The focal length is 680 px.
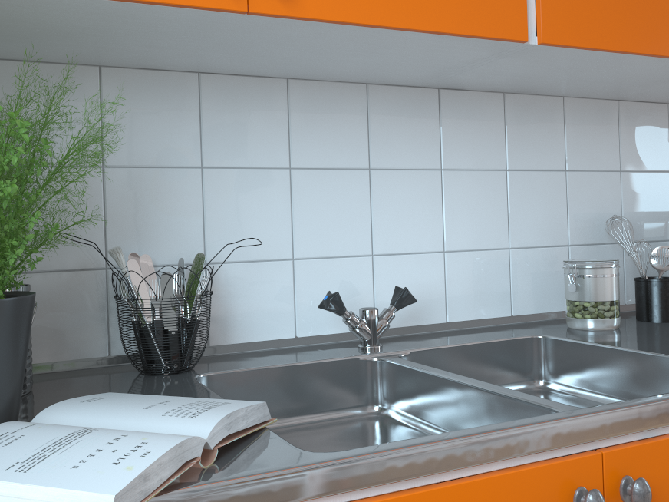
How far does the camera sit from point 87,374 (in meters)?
1.14

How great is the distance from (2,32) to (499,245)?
44.8 inches

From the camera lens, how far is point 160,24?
3.27 feet

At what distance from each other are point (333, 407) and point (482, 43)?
27.4 inches

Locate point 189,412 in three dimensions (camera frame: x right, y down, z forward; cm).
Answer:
(-16, 17, 73)

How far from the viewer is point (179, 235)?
1282 millimetres

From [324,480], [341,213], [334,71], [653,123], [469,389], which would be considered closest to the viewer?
[324,480]

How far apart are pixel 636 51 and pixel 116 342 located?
1.12 metres

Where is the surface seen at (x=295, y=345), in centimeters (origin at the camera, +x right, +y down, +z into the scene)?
(-8, 19, 138)

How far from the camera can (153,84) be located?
1.26m

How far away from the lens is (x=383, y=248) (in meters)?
1.49

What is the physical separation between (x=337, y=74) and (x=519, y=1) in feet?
1.22

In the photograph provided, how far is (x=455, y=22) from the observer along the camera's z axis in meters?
1.13

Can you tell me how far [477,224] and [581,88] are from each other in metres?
0.41

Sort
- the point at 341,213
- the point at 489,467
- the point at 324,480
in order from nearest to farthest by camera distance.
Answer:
1. the point at 324,480
2. the point at 489,467
3. the point at 341,213

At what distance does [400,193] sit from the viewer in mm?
1506

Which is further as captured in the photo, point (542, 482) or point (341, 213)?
point (341, 213)

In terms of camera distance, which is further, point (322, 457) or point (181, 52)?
point (181, 52)

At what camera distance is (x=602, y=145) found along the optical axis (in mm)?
1781

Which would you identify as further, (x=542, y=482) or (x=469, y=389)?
(x=469, y=389)

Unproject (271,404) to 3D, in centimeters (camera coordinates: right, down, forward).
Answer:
(-11, 27, 119)

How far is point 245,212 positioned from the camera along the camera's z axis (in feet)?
4.41

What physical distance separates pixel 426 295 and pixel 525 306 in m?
0.29
